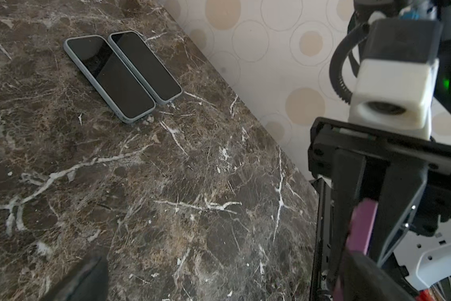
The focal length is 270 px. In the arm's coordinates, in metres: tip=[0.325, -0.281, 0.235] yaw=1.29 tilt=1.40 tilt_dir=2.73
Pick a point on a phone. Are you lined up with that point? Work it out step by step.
Phone: pixel (100, 64)
Where the gripper would land if lowered straight down: below the picture
Offset right in the picture ≈ -0.080 m
Offset up in the picture ≈ 0.325 m
Picture right, in the arm's axes = (cos(yaw), sin(yaw)) = (cos(1.29), sin(1.29)) = (0.277, 0.961)
Picture up, in the arm's axes = (-sin(yaw), cos(yaw)) = (-0.961, 0.277)
Move = offset right × picture right + offset up × picture up = -0.080 × (0.277, 0.961) + 0.325 × (-0.961, 0.277) = (-0.334, 0.013) m
New position = tip + move = (0.325, -0.281) + (-0.334, 0.013) = (-0.009, -0.268) m
Length of the move = √((-0.334)² + 0.013²) = 0.334 m
Lined up (within 0.02 m)? 0.334 ≥ 0.02, so no
